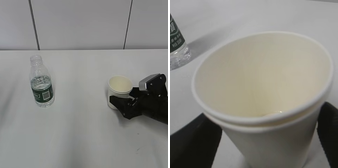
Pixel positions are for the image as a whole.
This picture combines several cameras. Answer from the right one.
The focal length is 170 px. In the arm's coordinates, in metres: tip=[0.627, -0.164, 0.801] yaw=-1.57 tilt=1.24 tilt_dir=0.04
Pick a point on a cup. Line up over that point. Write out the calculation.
Cup: at (264, 87)
Spot straight below the gripper: (274, 140)
Gap right in the picture ≈ -0.004 m
Gap up in the picture ≈ 0.025 m
Picture right, in the arm's axes = (cos(yaw), sin(yaw)) = (cos(-1.57), sin(-1.57)) = (0.001, -1.000)
Picture up, in the arm's axes = (-sin(yaw), cos(yaw)) = (1.000, 0.001)
Move = gap right × picture right + gap up × picture up = -0.004 × (0.001, -1.000) + 0.025 × (1.000, 0.001) = (0.025, 0.004) m
Goal = tip + move = (0.627, -0.164) + (0.025, 0.004) = (0.652, -0.160) m
Distance to move = √(0.025² + 0.004²) = 0.025 m
Lined up already (within 0.02 m)? 0.025 ≥ 0.02, so no
